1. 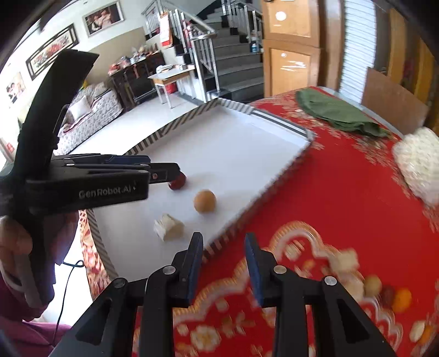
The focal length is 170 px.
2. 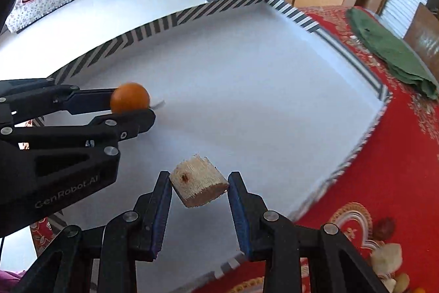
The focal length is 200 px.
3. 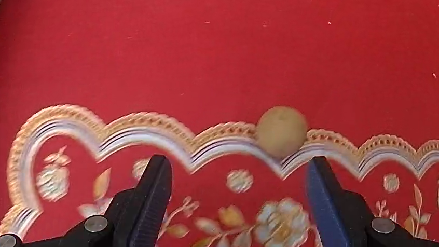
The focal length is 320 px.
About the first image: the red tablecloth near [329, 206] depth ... 0.19 m
